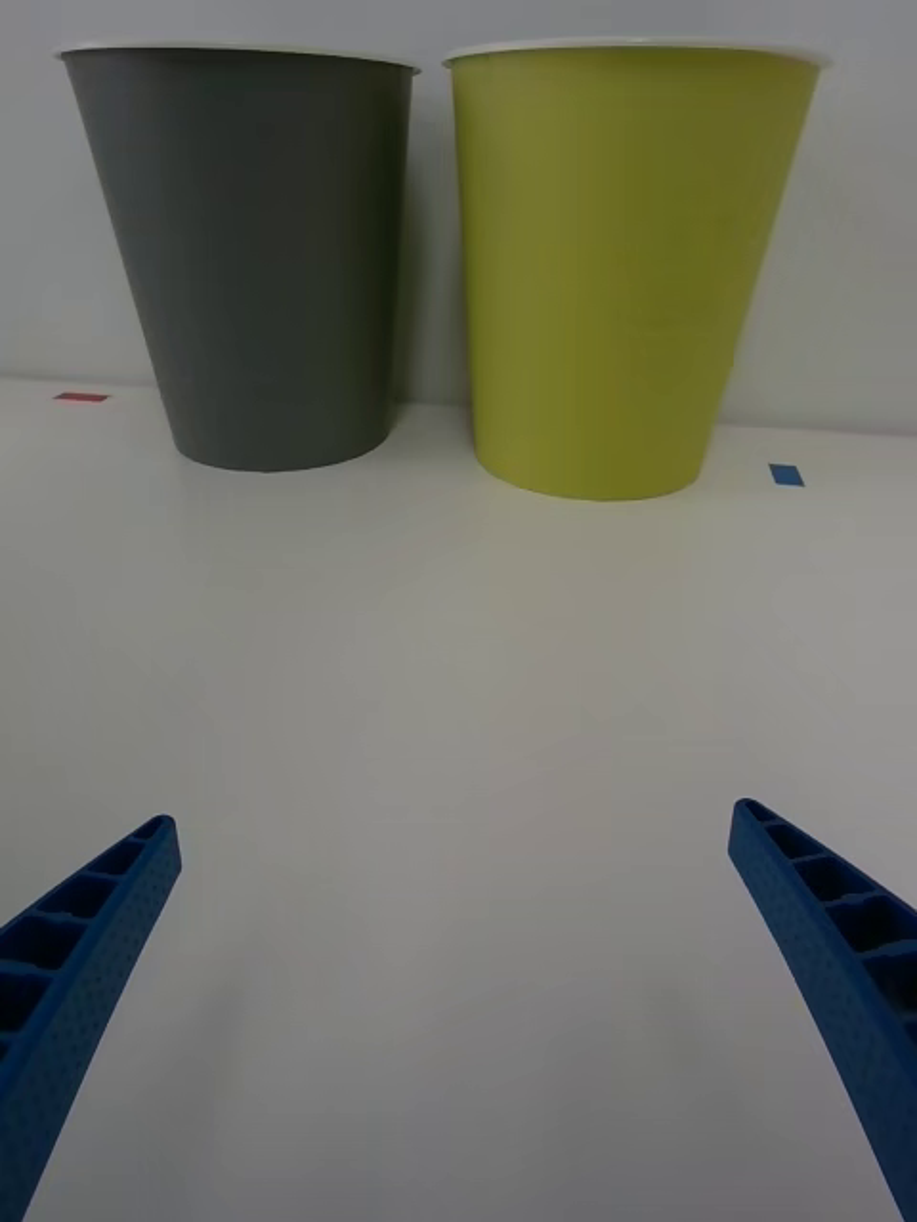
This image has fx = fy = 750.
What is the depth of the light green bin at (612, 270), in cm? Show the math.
True size ≈ 23.2 cm
Edges: (634, 46), (634, 499)
Size in pixels = 499 - 46 = 453 px
Depth = focal length * true size / size in pixels = 750 * 23.2 / 453 = 38.4 cm
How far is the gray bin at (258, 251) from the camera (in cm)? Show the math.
True size ≈ 23.3 cm
Edges: (211, 465), (238, 50)
Size in pixels = sqrt((238 - 211)^2 + (465 - 50)^2) = 416 px
Depth = focal length * true size / size in pixels = 750 * 23.3 / 416 = 42.0 cm
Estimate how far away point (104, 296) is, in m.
0.61
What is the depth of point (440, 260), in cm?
55.9
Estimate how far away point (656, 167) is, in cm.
36.1
